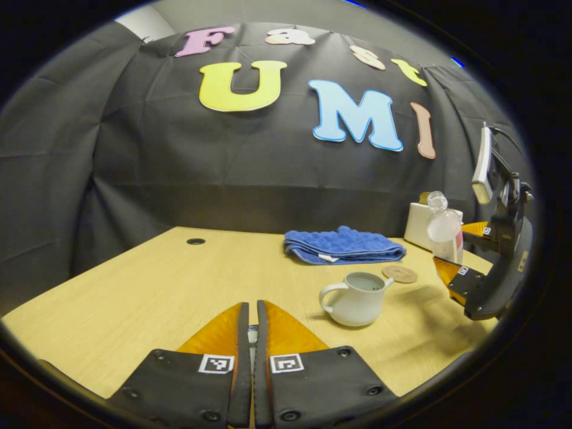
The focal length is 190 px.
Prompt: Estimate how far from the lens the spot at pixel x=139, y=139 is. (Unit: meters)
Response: 0.516

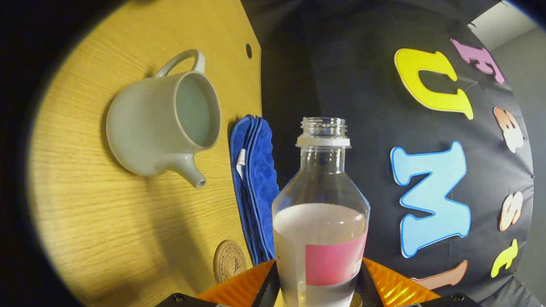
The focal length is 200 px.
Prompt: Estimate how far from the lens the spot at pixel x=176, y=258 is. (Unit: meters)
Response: 0.152

